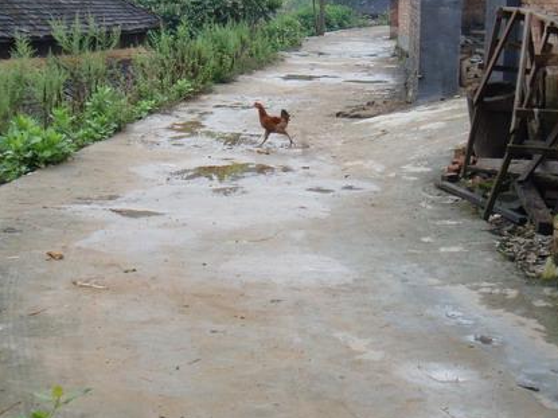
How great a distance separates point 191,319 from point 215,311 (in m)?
0.21

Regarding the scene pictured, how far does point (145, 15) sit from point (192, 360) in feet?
62.6

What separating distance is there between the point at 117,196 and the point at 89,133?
3.75 metres

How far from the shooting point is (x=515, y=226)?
8.03m

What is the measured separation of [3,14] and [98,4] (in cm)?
396

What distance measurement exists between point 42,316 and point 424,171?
5295 millimetres

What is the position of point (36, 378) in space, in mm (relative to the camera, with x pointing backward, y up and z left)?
(-5085, -800, 1146)

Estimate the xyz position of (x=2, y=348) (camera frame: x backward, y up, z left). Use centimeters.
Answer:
(-550, -71, 142)

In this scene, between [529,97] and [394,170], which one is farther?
[394,170]

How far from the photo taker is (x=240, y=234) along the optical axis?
8.37 m

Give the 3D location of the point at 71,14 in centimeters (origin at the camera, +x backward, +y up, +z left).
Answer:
(-2047, 383, 406)

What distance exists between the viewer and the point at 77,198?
9.80m

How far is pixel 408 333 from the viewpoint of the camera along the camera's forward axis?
5.81 meters

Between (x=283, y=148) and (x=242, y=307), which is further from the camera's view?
(x=283, y=148)

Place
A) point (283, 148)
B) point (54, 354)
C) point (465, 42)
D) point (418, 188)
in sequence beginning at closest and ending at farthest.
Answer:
point (54, 354)
point (418, 188)
point (283, 148)
point (465, 42)

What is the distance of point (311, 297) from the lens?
21.5 feet

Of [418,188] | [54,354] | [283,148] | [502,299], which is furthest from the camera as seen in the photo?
[283,148]

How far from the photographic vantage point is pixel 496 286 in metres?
6.69

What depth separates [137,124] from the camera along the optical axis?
1536cm

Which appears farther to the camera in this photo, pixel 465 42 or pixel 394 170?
pixel 465 42

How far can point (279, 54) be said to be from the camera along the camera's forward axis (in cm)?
2996

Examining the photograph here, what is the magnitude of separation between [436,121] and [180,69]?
8505mm

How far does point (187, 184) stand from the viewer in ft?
35.3
